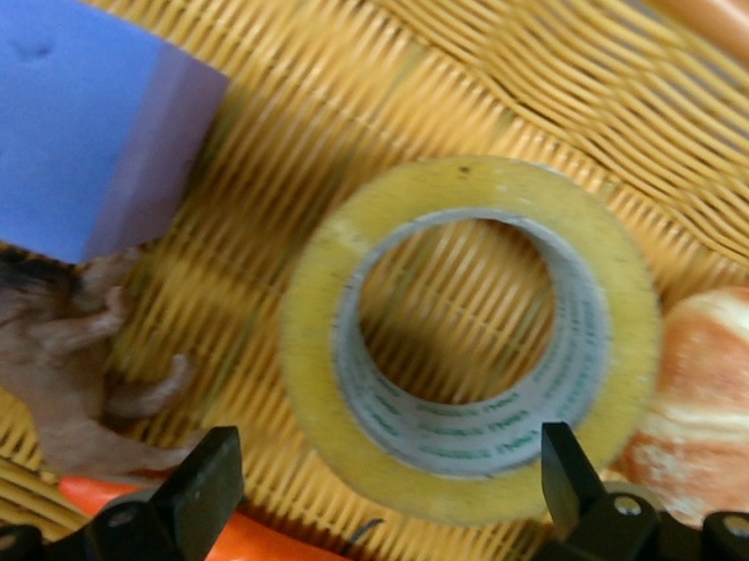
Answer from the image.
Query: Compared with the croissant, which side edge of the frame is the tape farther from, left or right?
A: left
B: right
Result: B
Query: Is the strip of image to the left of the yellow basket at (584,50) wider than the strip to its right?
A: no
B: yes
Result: B
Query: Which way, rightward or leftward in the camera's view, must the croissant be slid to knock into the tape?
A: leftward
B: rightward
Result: A
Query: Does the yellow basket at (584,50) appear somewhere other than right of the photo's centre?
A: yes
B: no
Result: B
